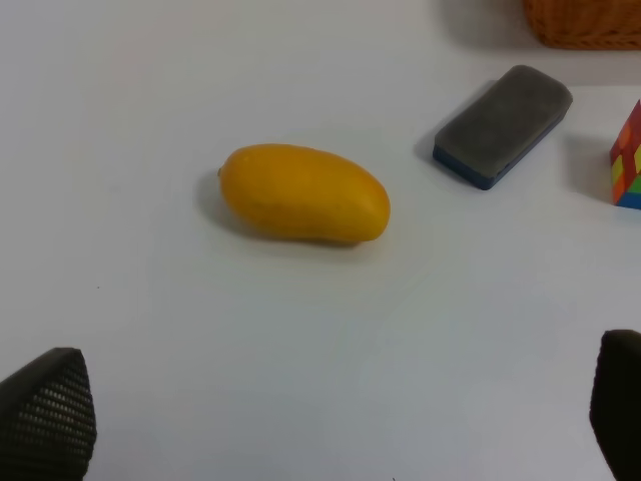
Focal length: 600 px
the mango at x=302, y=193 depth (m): 0.31
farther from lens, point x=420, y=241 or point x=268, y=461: point x=420, y=241
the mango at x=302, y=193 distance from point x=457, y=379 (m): 0.12
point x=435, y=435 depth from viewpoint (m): 0.28
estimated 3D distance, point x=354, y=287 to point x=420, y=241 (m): 0.05
